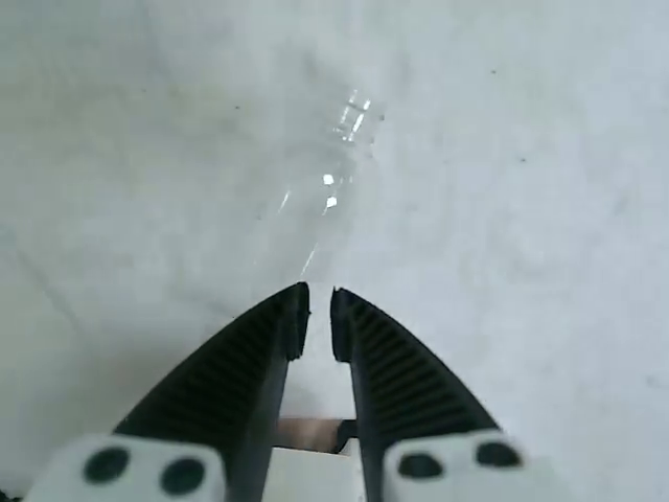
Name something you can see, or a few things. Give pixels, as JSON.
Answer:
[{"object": "clear bottle", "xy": [329, 187]}]

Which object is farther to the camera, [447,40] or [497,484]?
[447,40]

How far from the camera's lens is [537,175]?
0.183 meters

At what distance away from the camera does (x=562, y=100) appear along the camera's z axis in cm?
17.4

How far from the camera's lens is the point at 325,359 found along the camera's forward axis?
21.5 centimetres

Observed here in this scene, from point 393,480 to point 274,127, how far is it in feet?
0.459

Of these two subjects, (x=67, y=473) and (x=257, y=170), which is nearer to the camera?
(x=67, y=473)

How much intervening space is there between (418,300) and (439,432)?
12.0 cm

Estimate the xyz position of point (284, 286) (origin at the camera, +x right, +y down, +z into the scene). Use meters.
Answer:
(-0.026, 0.015, 0.202)

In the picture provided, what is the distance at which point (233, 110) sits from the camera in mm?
178

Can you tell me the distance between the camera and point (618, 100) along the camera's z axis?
173 millimetres

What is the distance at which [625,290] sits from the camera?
0.198m

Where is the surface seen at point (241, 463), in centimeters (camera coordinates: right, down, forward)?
(-1.8, 3.6, 8.1)

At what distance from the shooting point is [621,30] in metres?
0.165

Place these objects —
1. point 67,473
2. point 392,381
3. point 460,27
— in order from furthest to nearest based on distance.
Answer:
point 460,27, point 392,381, point 67,473

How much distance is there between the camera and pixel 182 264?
7.84 inches

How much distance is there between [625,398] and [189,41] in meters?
0.238

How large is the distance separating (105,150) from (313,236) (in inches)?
3.44
